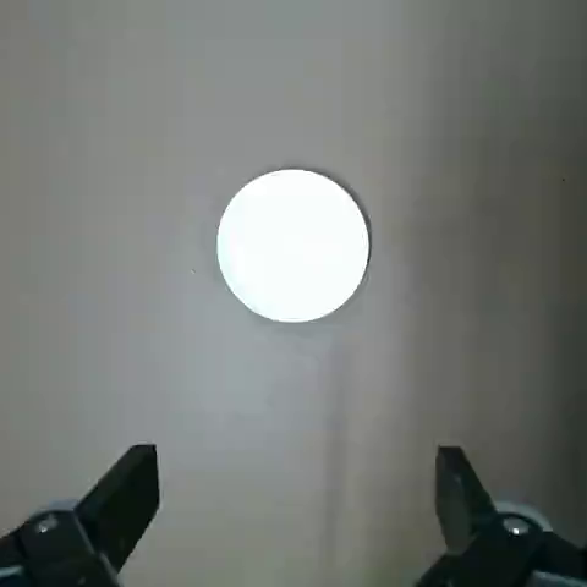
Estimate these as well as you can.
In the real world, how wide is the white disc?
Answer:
186 mm
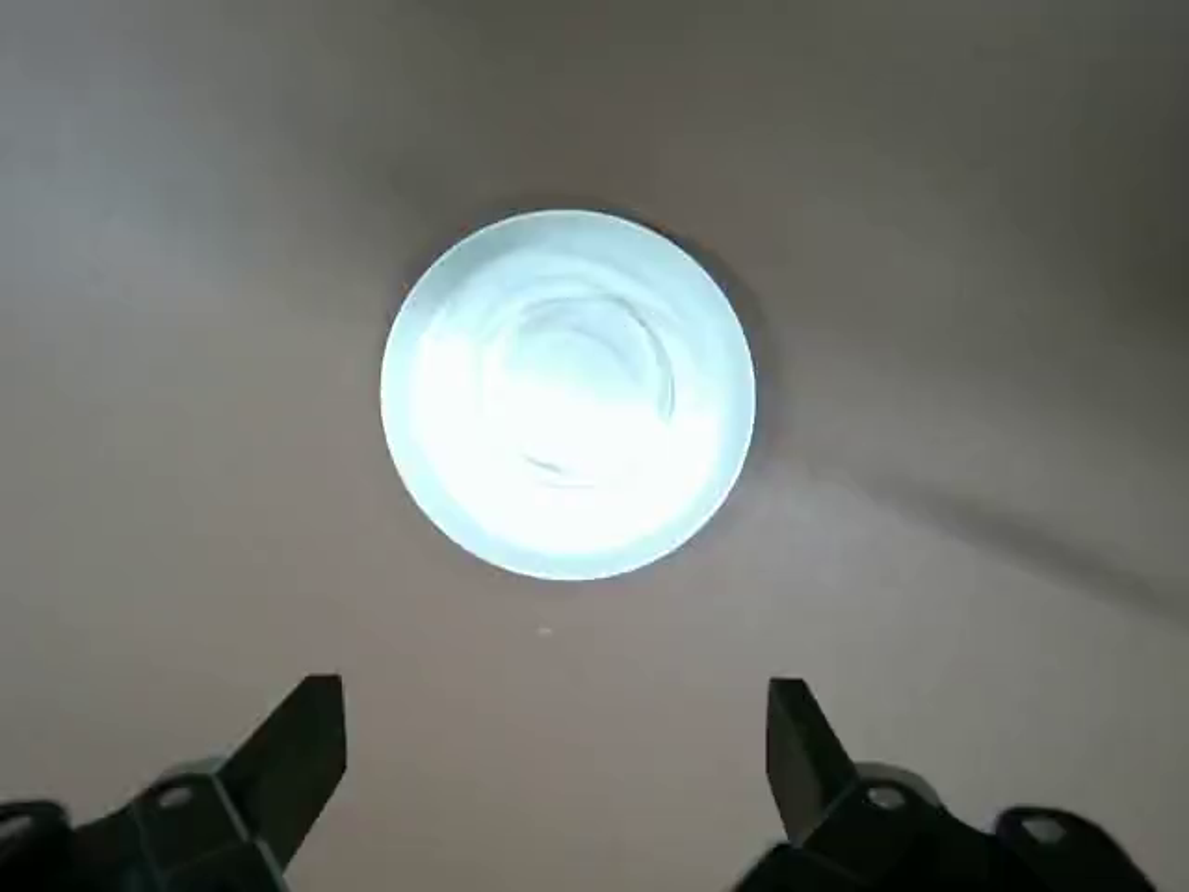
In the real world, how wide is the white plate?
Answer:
187 mm
